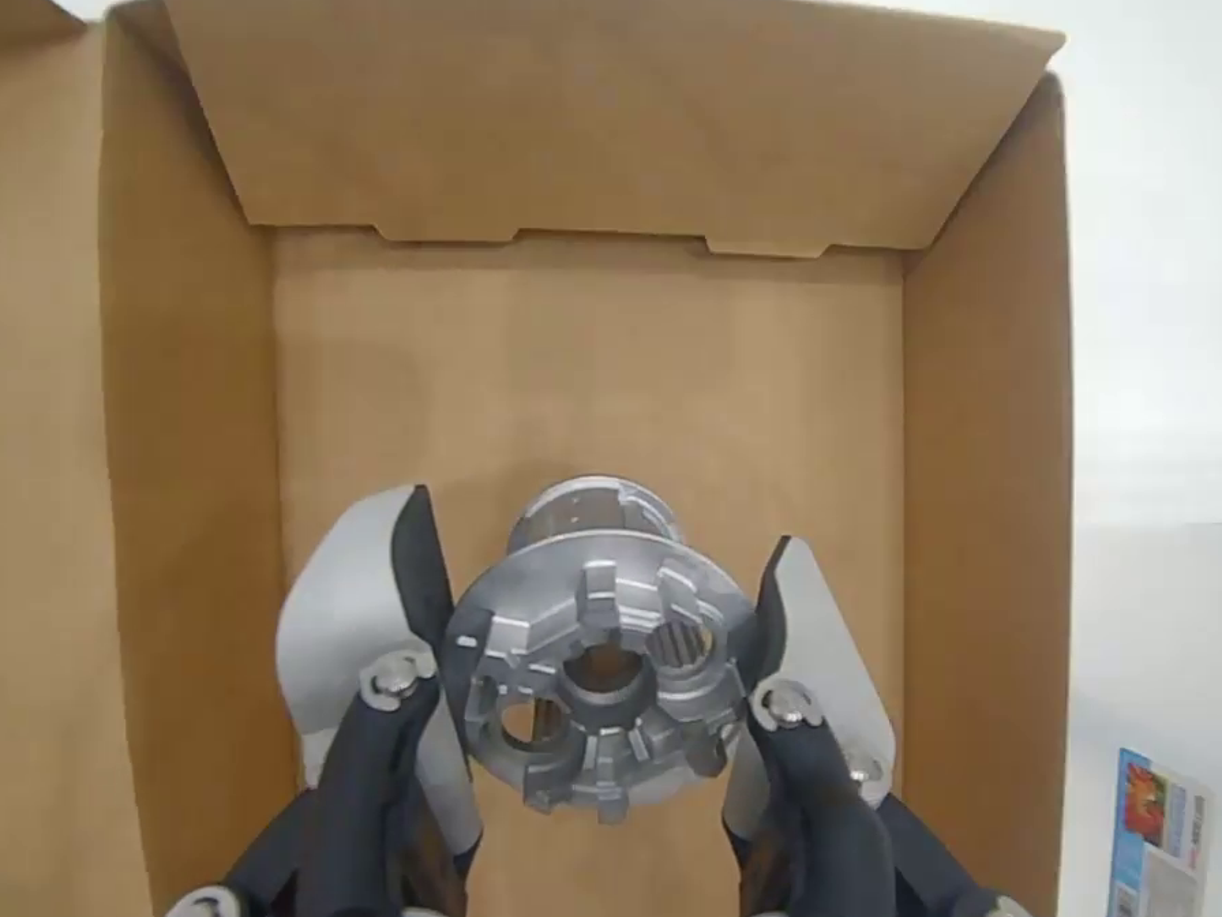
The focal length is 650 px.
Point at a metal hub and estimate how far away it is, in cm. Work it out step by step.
Position in the image: (585, 699)
Opposite edges: (510, 788), (695, 551)
Size in the image = sqrt((695 - 510)^2 + (788 - 551)^2) = 301 px
Actual size ≈ 5.5 cm
Distance = focal length * actual size / size in the image = 650 * 5.5 / 301 = 11.9 cm
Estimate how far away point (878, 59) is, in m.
0.14
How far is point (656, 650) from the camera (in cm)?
11.5
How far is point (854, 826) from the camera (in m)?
0.07
